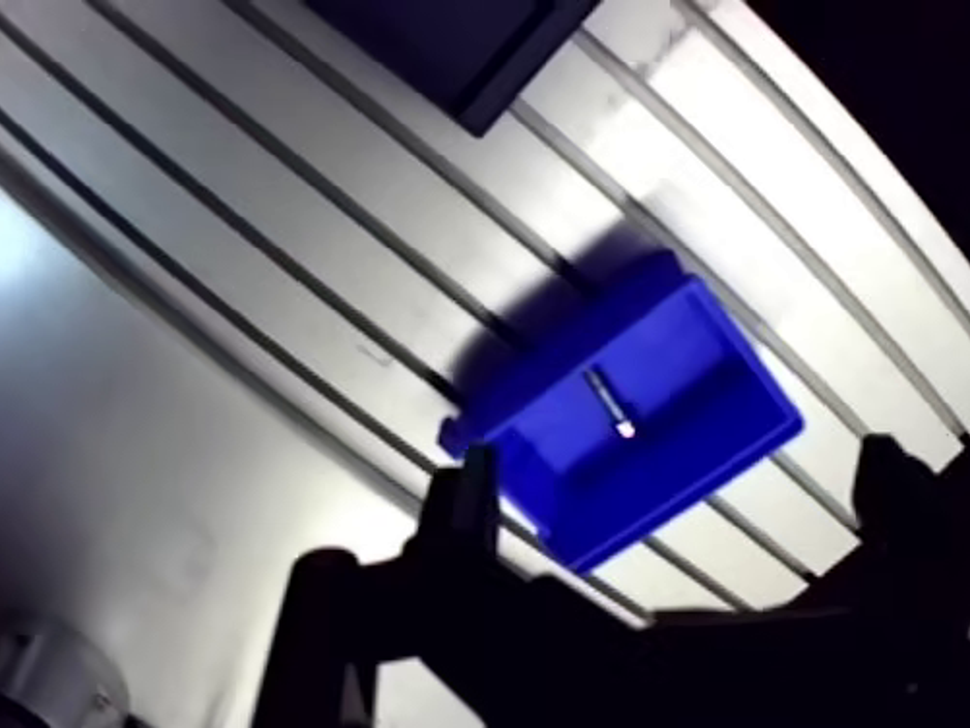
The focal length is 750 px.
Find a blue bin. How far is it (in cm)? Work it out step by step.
Position in the image: (601, 485)
Edges: (549, 336), (687, 508)
Size in pixels = sqrt((687 - 549)^2 + (508 - 336)^2) = 221 px
Real size ≈ 11.8 cm
Distance from the camera = focal length * real size / size in pixels = 750 * 11.8 / 221 = 40.0 cm
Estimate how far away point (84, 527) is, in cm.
47.1
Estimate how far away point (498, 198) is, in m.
0.39
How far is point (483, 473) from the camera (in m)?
0.15
